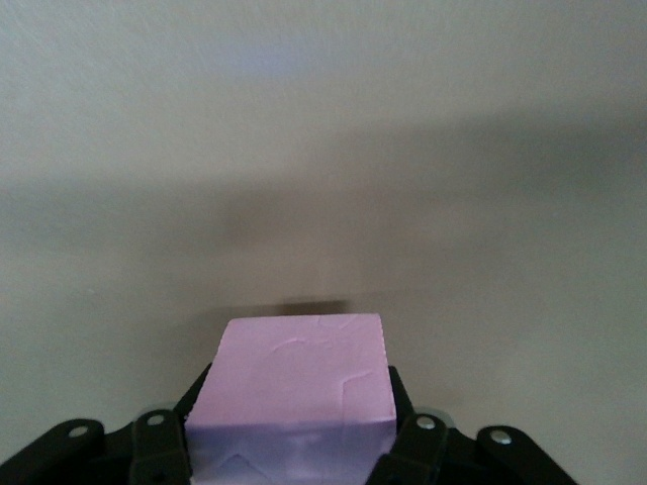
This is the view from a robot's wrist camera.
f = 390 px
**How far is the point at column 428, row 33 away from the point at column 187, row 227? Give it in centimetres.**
13 cm.

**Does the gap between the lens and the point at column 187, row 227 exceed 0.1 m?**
Yep.

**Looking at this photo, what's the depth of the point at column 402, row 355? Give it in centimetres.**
21 cm.

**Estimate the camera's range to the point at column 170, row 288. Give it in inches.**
7 in.

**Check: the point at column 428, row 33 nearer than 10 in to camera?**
Yep.

